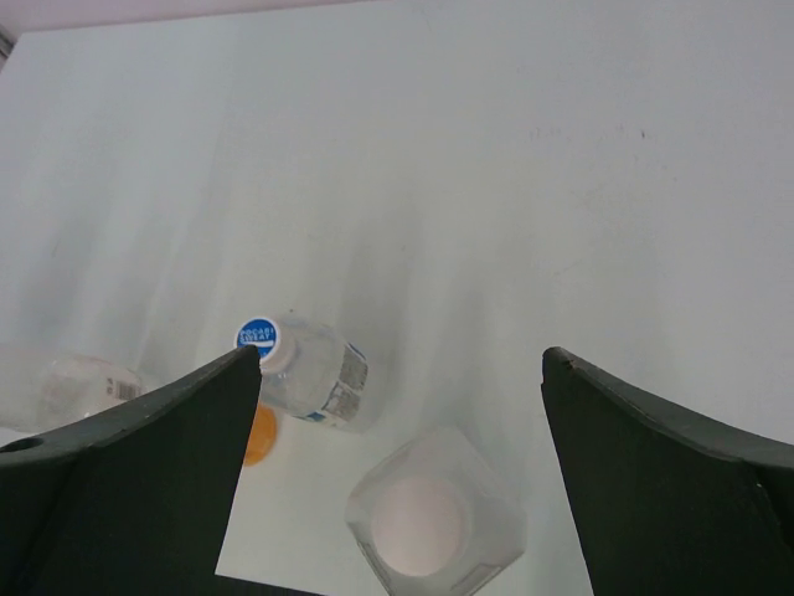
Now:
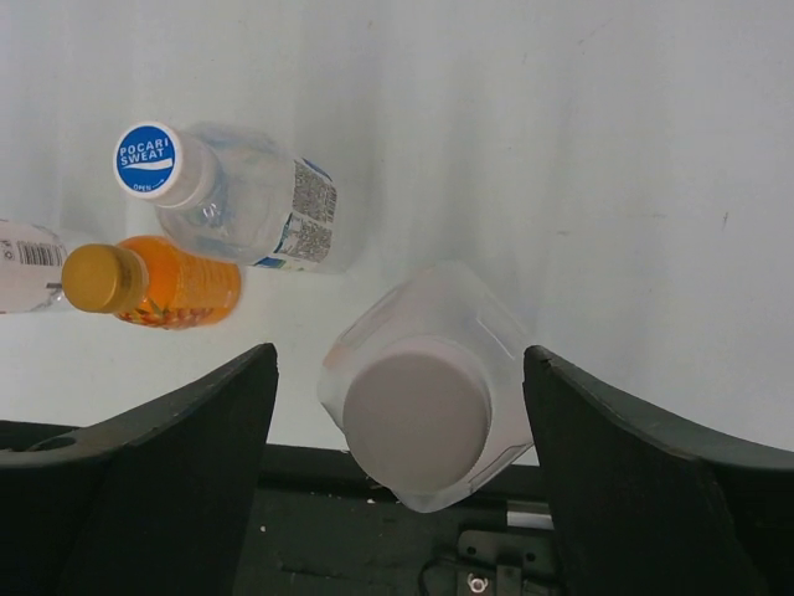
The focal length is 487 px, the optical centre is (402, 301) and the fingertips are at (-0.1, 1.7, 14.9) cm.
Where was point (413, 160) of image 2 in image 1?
[428, 349]
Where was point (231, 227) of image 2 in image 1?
[296, 388]
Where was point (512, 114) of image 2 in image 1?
[505, 320]
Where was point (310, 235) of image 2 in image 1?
[346, 399]
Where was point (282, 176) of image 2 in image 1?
[335, 356]
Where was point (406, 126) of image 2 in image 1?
[424, 323]
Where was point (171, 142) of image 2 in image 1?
[275, 330]
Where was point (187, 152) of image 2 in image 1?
[283, 336]
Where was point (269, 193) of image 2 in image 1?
[325, 366]
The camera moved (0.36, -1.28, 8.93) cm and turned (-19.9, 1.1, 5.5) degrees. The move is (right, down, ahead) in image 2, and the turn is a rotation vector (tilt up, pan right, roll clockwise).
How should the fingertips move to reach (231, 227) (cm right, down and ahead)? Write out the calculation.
Match in image 1: (296, 388)
Lens distortion: small
With the camera's turn undone = (296, 388) rotated by (19.9, -1.1, -5.5) degrees = (287, 228)
Disparity in x = 287 - 231 = 56 px
Pixels from centre = 287 - 402 = -115 px
Depth = (focal length × move right - pixels from centre × move ahead) / disparity = (487 × 0.36 - (-115) × 8.93) / 56 = (175.32 - (-1026.95)) / 56 = 1202.27 / 56 = 21.5 cm
Right of the camera = (x - centre x) × depth / focal length = (231 - 402) × 21.5 / 487 = -7.5 cm
Down from the camera = (y - centre y) × depth / focal length = (227 - 301) × 21.5 / 487 = -3.3 cm
From the fingertips = (right, down, depth) - fingertips = (-7.5, -3.3, 21.5) - (-0.1, 1.7, 14.9) = (-7.4, -5.0, 6.6) cm
Is that point where the fingertips would close? no
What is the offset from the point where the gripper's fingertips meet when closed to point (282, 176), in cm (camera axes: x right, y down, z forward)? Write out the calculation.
Match in image 1: (335, 356)
Lens distortion: small
With the camera's turn undone = (335, 356) rotated by (19.9, -1.1, -5.5) degrees = (321, 192)
Disparity in x = 321 - 282 = 39 px
Pixels from centre = 321 - 402 = -81 px
Depth = (focal length × move right - pixels from centre × move ahead) / disparity = (487 × 0.36 - (-81) × 8.93) / 39 = (175.32 - (-723.33)) / 39 = 898.65 / 39 = 23.0 cm
Right of the camera = (x - centre x) × depth / focal length = (282 - 402) × 23.0 / 487 = -5.7 cm
Down from the camera = (y - centre y) × depth / focal length = (176 - 301) × 23.0 / 487 = -5.9 cm
From the fingertips = (right, down, depth) - fingertips = (-5.7, -5.9, 23.0) - (-0.1, 1.7, 14.9) = (-5.6, -7.6, 8.1) cm
Is that point where the fingertips would close? no
